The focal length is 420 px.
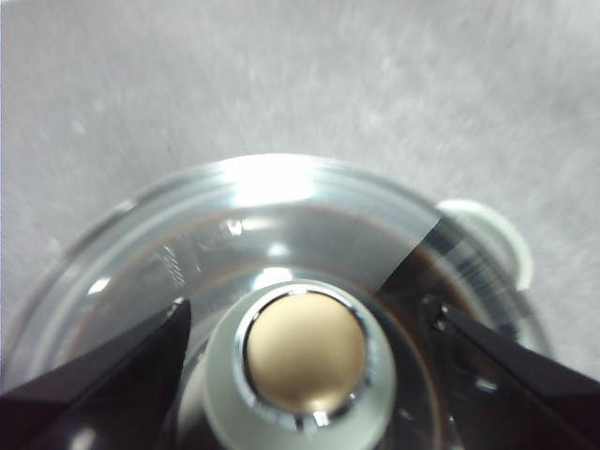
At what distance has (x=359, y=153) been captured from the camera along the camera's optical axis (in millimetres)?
432

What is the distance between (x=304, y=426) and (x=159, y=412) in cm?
4.6

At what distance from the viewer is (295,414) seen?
129 millimetres

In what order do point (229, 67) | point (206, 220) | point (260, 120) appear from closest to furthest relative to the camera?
point (206, 220)
point (260, 120)
point (229, 67)

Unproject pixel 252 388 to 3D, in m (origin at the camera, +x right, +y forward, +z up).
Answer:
(-0.017, 0.132, -0.050)

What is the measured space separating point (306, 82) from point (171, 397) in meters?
0.421

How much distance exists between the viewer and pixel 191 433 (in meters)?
0.160

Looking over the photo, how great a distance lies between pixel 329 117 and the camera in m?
0.454

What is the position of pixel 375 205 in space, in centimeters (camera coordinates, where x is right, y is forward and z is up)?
(3.9, 24.3, 1.1)

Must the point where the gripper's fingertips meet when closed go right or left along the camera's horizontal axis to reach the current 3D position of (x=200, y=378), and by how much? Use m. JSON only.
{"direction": "left", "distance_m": 0.039}

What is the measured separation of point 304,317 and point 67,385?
7.5 centimetres

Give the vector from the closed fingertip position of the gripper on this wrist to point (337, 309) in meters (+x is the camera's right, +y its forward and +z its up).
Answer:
(0.011, 0.011, -0.002)

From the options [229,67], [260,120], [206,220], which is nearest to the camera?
[206,220]

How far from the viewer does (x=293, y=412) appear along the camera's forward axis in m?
0.129

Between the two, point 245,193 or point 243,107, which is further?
point 243,107

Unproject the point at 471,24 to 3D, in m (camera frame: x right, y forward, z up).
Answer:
(0.214, 0.558, 0.262)

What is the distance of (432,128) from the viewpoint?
458 millimetres

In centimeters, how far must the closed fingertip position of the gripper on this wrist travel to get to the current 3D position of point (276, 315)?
1.4

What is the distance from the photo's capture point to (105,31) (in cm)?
48.9

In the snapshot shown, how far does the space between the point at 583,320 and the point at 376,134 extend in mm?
253

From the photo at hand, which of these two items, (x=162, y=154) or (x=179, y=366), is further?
(x=162, y=154)

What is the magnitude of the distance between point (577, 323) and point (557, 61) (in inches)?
13.75

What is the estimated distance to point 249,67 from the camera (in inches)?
18.92

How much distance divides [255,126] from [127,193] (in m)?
0.142

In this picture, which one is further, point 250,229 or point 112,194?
point 112,194

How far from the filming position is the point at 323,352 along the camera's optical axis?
13.7 cm

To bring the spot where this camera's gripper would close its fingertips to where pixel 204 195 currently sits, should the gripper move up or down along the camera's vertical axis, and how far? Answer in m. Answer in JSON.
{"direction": "up", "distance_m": 0.043}
